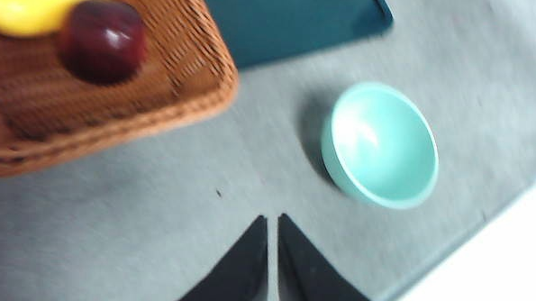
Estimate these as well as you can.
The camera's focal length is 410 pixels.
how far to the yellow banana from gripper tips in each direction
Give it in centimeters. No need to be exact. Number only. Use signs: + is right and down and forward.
(-17, -5, 20)

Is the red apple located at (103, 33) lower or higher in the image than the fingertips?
Higher.

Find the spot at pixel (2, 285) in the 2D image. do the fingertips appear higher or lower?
Higher.

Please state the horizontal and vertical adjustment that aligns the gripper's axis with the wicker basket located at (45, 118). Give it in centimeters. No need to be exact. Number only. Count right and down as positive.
(-17, 3)

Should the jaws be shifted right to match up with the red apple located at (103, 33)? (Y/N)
N.

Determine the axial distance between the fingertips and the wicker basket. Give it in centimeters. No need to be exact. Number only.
19

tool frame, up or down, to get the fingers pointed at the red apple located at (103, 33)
up

